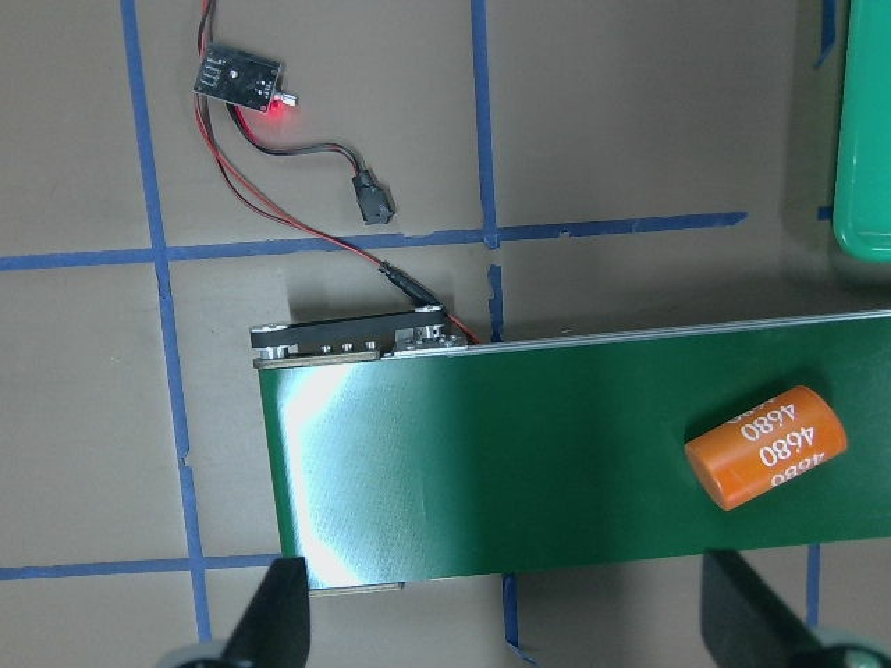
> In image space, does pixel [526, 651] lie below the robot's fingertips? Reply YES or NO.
YES.
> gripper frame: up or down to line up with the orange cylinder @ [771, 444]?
Down.
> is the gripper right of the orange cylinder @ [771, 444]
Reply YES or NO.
NO.
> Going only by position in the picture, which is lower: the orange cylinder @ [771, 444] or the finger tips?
The finger tips.
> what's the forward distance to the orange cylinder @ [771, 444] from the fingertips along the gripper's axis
9.5 in.
